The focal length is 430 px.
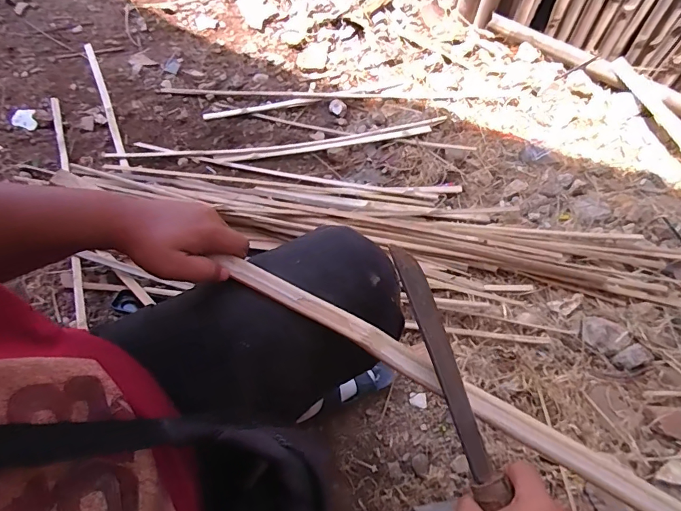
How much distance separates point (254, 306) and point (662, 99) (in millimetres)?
1252

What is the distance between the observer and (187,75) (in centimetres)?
129.1

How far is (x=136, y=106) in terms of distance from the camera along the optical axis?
1208 mm

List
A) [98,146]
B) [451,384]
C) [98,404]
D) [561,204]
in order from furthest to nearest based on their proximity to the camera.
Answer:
[98,146]
[561,204]
[451,384]
[98,404]

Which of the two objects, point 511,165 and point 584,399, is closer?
point 584,399

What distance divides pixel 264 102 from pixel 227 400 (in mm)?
986

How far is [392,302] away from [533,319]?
53.3cm

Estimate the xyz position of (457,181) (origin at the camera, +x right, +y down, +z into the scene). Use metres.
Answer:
(0.294, -0.188, 1.073)

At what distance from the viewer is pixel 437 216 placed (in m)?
1.000

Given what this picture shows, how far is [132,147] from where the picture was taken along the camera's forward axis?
1132 mm

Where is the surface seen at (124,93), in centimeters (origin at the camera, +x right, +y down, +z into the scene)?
(-62.5, -47.0, 123.3)

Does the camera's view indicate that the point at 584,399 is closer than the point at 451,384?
No

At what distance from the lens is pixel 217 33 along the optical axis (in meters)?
1.387

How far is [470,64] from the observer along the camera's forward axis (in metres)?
1.243

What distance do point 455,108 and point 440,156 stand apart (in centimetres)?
18.3

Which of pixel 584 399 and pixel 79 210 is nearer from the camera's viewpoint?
pixel 79 210

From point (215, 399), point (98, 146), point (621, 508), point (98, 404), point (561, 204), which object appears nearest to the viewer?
point (98, 404)

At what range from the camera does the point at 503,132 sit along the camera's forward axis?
113.8 cm

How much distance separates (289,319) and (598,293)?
0.741m

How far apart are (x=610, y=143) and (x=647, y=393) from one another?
662mm

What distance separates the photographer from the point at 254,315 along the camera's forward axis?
0.443 meters

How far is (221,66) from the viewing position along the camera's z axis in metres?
1.300

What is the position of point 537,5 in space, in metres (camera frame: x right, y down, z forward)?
(0.555, -0.704, 1.196)
